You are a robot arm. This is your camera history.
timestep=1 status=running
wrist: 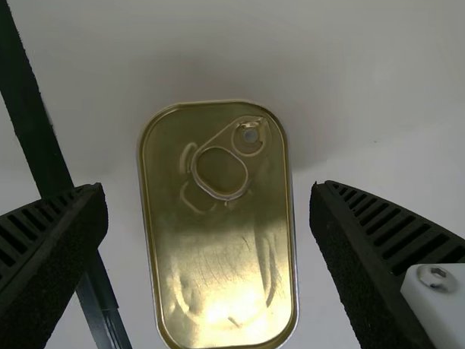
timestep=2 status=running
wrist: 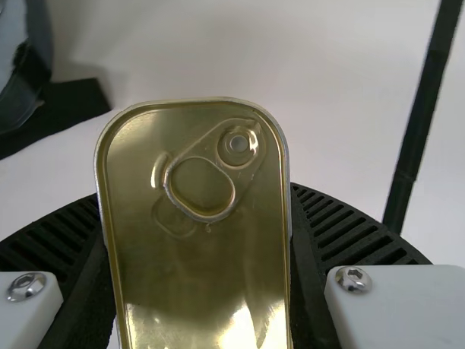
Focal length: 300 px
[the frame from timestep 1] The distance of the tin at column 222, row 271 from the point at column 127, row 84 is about 0.103 meters.
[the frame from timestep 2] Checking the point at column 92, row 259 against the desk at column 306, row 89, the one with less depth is the point at column 92, row 259.
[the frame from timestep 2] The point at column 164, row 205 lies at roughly 0.085 meters from the camera.
